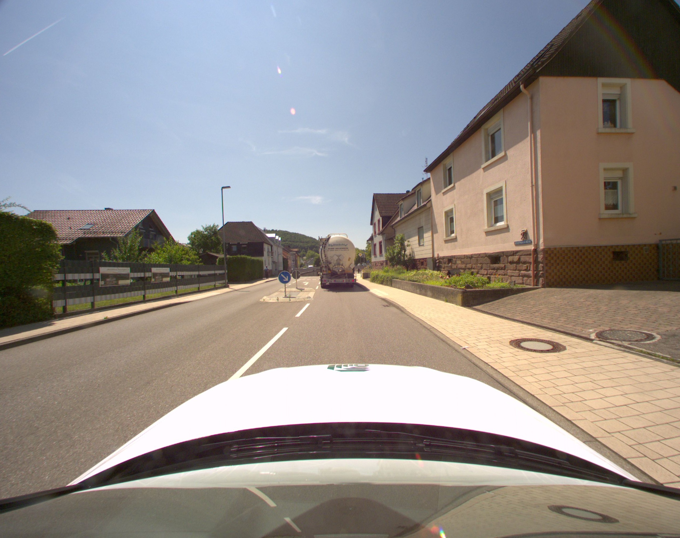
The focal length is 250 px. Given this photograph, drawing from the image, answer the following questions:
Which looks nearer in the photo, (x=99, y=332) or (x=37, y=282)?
(x=99, y=332)

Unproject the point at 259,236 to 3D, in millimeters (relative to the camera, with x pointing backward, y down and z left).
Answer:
(-50243, -6035, 16881)

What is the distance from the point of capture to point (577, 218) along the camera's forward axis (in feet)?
28.4

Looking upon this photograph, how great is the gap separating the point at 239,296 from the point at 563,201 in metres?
15.0

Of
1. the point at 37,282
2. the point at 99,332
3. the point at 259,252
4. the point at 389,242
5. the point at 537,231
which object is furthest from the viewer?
the point at 259,252

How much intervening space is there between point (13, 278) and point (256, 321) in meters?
5.99

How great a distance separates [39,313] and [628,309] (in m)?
14.8

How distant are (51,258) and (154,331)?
423 cm

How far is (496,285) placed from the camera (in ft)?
29.2

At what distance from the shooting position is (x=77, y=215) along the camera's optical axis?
2988cm

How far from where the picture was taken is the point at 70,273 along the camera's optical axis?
321 inches

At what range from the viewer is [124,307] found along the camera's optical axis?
32.5ft

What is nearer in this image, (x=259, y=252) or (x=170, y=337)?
(x=170, y=337)

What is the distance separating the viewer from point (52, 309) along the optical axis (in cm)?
748

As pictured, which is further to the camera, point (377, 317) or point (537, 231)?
point (537, 231)

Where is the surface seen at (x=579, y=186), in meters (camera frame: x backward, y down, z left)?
(-8.64, -2.71, -7.97)

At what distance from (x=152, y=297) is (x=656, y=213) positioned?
2079 centimetres

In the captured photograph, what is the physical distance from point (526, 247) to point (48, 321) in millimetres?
15402

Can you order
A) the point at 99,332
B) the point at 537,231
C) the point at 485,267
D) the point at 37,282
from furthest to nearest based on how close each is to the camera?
the point at 485,267 > the point at 537,231 > the point at 37,282 > the point at 99,332

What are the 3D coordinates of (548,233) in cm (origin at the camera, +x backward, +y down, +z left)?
(-858, -112, -687)

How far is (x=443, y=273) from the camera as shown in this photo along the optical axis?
14.0 metres

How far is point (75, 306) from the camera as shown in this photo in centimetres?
895

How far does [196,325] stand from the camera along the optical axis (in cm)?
688
